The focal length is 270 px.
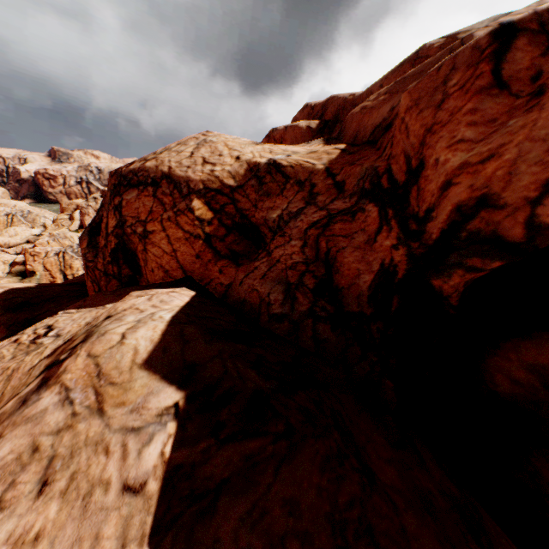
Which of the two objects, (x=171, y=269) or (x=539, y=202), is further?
(x=171, y=269)

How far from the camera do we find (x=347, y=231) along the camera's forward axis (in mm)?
8211

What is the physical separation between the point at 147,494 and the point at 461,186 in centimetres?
740

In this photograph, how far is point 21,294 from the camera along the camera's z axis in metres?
16.3

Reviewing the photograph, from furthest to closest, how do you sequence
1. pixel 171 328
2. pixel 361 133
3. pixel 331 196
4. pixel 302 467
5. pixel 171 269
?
pixel 361 133, pixel 171 269, pixel 331 196, pixel 171 328, pixel 302 467

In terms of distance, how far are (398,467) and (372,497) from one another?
2.76 feet

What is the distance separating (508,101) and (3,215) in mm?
86485

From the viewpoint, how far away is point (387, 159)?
308 inches

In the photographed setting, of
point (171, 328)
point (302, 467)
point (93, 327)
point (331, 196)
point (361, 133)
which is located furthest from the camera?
point (361, 133)

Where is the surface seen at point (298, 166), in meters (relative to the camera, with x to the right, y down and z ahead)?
(0.85, -3.87, 9.86)

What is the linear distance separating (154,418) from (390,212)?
702 centimetres

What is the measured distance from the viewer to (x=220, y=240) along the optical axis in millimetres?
10438

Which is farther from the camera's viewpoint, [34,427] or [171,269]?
[171,269]

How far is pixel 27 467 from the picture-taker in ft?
14.2

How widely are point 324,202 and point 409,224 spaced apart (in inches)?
119

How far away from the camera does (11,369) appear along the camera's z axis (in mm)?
7184

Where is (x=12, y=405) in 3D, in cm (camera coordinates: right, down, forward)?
(-539, 269, 564)

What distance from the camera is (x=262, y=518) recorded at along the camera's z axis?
3637 millimetres

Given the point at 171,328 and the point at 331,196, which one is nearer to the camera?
the point at 171,328

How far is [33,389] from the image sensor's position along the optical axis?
5.82m

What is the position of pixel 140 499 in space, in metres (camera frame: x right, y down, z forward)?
(-1.88, 3.15, 3.83)

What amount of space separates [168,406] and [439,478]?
4638mm

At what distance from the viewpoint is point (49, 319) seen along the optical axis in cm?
1014
